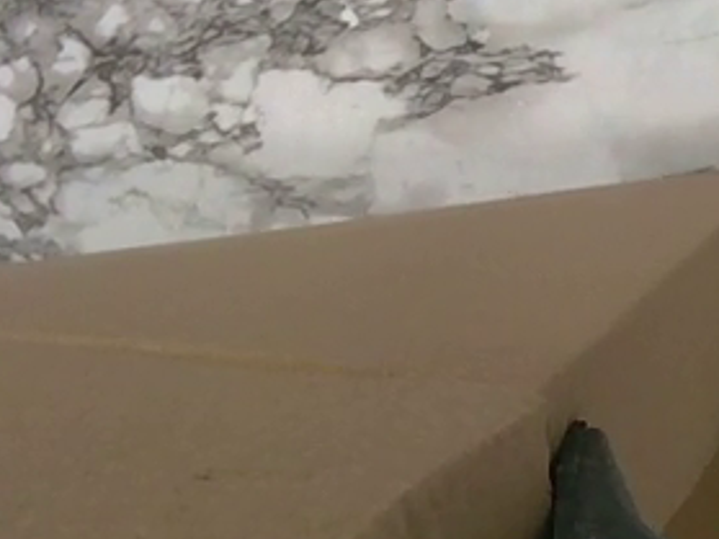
(1) Determine the distance from the point at [642, 132] to the point at [341, 39].
1) 12.3 cm
2) 27.0 cm
Solution: 1) 12.3 cm
(2) Which one's nearer, the point at [341, 39] or the point at [560, 496]?
1) the point at [560, 496]
2) the point at [341, 39]
Solution: 1) the point at [560, 496]
(3) Which lies at a shorter distance from the camera: the point at [338, 140] or the point at [642, 132]?
1) the point at [642, 132]
2) the point at [338, 140]
Solution: 1) the point at [642, 132]
(4) Camera-to-point at [230, 493] range?
1) 6.4 cm
2) 10.6 cm
Solution: 2) 10.6 cm
(5) At what distance from the camera does the point at [135, 504] appear?
1) 10.8 cm
2) 5.8 cm
Solution: 1) 10.8 cm
(6) Camera-to-point at [63, 210] range?
1) 152.4 cm
2) 103.3 cm
3) 47.5 cm
4) 70.1 cm
Solution: 3) 47.5 cm
